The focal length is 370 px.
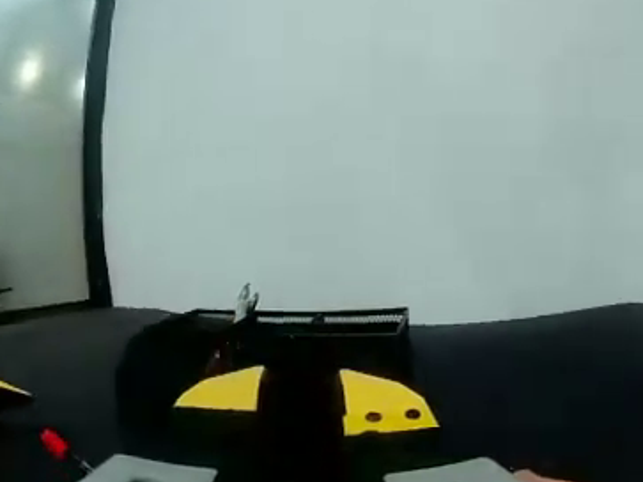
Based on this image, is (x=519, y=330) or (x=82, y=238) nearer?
(x=519, y=330)

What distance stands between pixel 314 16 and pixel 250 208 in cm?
39.8

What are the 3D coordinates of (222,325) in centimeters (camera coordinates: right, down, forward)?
(-9.4, 8.2, 34.4)

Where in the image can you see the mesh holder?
(298, 337)

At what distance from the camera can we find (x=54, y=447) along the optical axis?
8.80 inches

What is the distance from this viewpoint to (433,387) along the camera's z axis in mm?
356

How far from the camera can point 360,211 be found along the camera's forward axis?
0.622 meters

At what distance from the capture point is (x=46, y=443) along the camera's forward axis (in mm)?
229

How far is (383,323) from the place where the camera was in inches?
11.57

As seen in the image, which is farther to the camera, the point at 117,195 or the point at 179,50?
the point at 117,195

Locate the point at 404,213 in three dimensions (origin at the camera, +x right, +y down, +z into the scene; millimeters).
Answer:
(134, -43, 591)

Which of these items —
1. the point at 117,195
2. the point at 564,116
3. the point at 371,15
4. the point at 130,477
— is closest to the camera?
the point at 130,477

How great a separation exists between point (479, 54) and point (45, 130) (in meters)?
1.071

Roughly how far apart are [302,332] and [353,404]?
0.212 meters

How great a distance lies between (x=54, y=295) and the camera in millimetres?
833

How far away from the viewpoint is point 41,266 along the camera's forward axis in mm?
802

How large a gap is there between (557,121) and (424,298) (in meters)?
0.353

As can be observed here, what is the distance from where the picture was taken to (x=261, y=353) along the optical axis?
0.999 feet
